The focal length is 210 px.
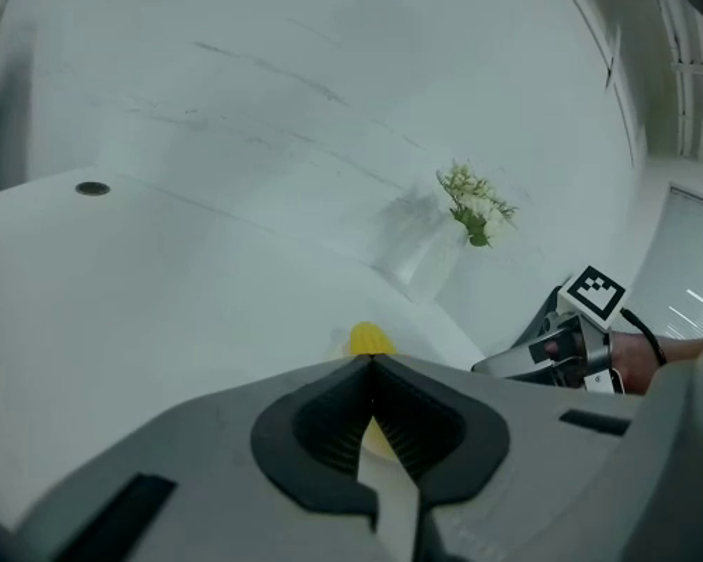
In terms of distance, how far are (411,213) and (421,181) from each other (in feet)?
0.287

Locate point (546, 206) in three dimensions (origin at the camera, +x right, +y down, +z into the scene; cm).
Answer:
(77.6, -27.5, 61.3)

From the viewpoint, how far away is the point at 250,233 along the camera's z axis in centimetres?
40.5

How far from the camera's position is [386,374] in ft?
0.314

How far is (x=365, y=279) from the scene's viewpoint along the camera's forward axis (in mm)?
479

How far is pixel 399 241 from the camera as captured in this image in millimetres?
555

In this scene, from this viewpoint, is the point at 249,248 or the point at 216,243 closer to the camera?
the point at 216,243

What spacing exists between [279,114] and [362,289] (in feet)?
1.317

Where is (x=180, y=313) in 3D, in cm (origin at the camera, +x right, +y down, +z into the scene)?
(-17.4, 3.7, 18.7)

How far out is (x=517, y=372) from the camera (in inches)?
6.65

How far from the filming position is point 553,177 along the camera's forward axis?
0.548 metres

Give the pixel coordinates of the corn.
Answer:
(369, 341)

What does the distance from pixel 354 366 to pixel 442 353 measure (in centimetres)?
30.8

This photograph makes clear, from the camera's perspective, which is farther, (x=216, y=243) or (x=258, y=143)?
(x=258, y=143)

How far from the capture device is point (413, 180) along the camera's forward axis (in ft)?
1.547

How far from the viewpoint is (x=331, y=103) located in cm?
34.7

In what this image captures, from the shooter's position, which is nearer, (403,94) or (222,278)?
(222,278)

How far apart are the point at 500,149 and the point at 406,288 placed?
501 mm
